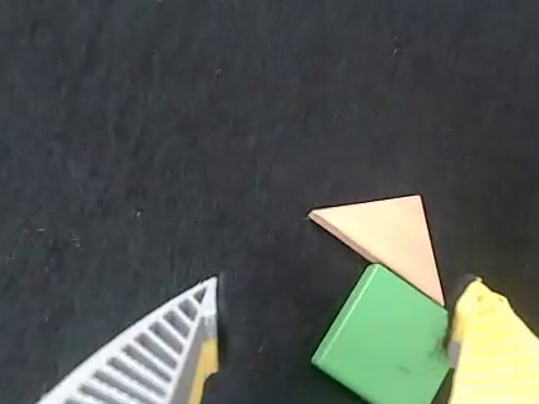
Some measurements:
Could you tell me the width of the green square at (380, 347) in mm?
roughly 35 millimeters
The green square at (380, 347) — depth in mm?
It's 166 millimeters away.
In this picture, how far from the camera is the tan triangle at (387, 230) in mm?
About 178 millimeters.
